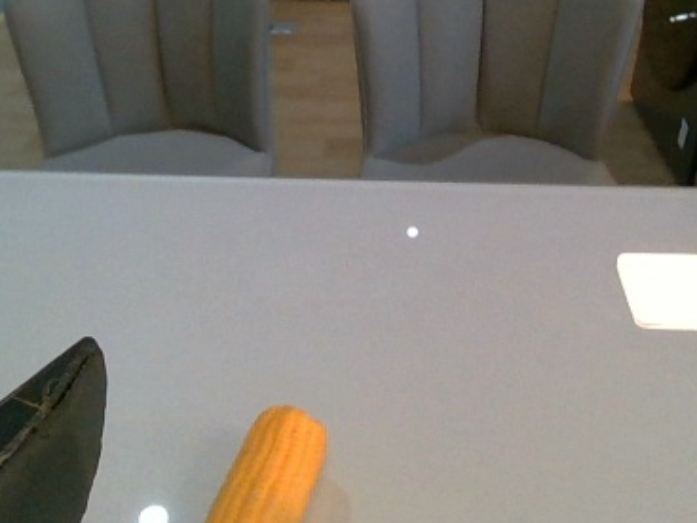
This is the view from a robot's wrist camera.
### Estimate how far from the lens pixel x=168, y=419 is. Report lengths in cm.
54.8 centimetres.

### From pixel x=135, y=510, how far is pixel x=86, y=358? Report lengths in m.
0.427 metres.

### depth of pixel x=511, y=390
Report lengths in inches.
22.5 inches.

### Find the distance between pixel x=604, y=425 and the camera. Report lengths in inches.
21.4 inches.

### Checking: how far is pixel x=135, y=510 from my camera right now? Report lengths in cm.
48.5 centimetres.

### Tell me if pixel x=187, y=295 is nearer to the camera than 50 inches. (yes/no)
Yes.

